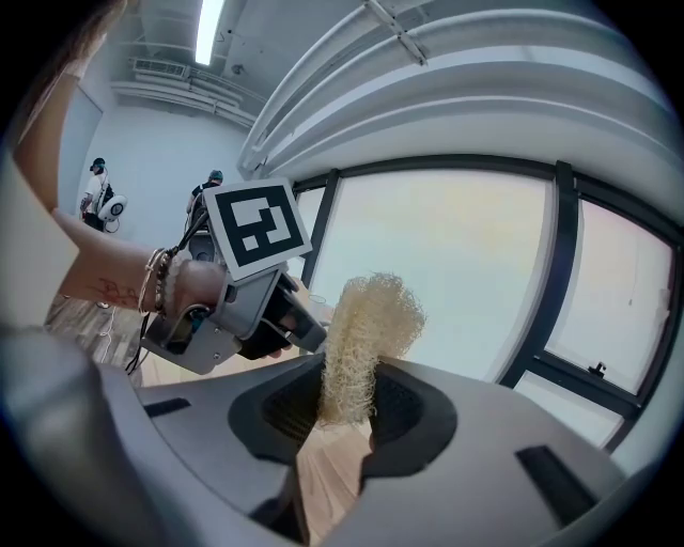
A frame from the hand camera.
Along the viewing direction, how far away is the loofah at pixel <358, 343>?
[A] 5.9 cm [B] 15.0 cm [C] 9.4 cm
[C]
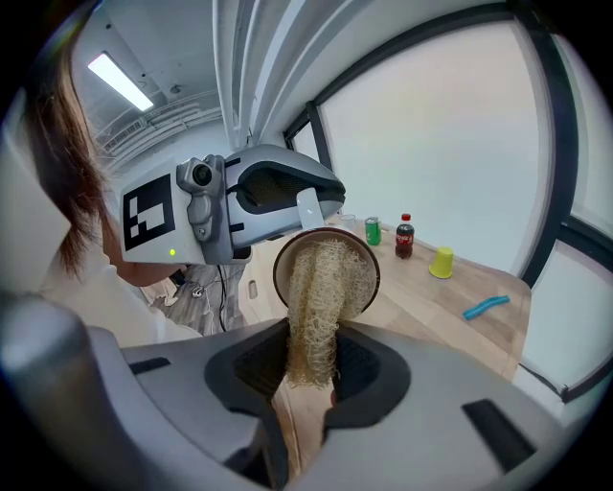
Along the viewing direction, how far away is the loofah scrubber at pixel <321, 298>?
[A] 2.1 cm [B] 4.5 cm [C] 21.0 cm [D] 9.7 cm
[D]
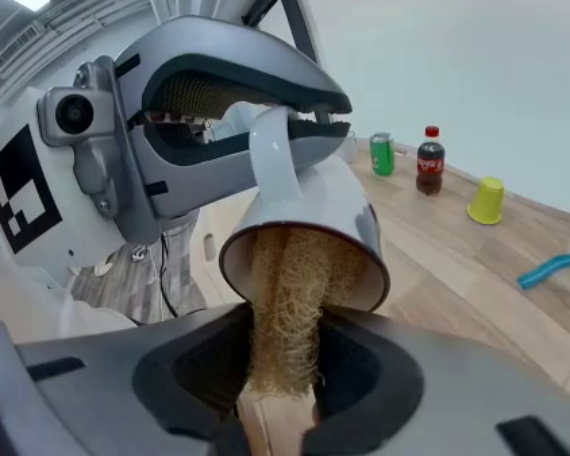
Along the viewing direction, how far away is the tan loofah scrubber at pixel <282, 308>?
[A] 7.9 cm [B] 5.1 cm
[A]
